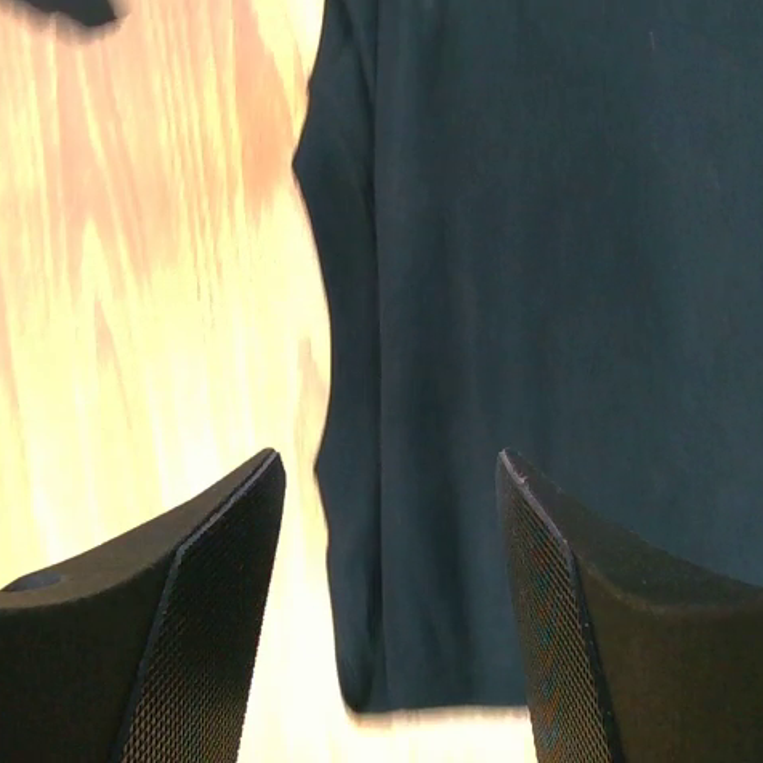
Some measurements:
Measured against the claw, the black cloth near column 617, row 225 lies right.
